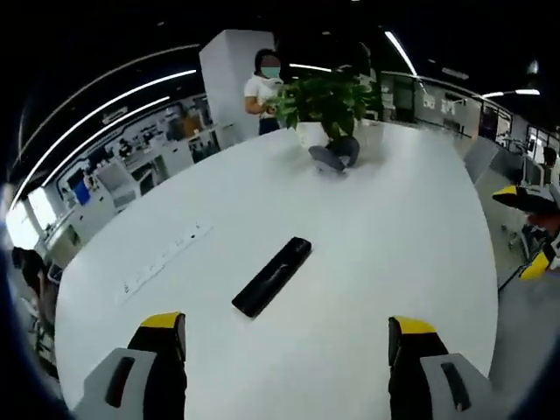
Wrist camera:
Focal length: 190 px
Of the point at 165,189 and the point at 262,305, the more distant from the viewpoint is the point at 165,189.
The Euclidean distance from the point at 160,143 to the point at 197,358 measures 117 inches.
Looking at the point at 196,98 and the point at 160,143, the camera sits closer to the point at 160,143.
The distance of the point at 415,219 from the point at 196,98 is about 219 inches.
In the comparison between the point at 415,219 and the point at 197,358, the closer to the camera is the point at 197,358.
